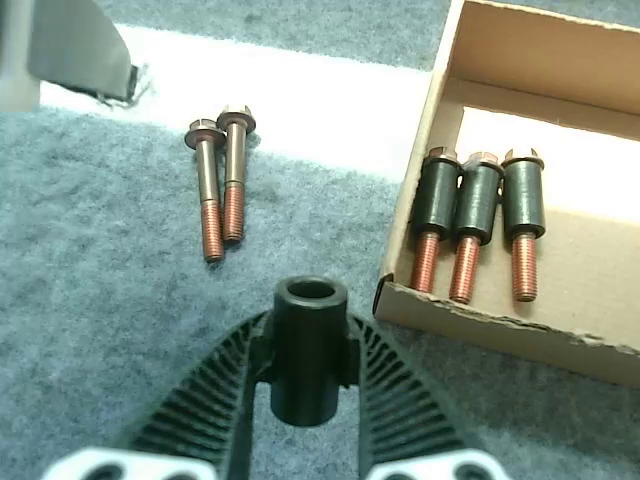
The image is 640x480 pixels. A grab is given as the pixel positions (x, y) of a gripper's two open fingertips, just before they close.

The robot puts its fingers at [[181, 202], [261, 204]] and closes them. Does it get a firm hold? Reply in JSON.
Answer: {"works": true}

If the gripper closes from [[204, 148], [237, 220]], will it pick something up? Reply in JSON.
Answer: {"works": false, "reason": "too_narrow"}

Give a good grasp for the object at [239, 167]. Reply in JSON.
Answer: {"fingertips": [[172, 181], [267, 184]]}

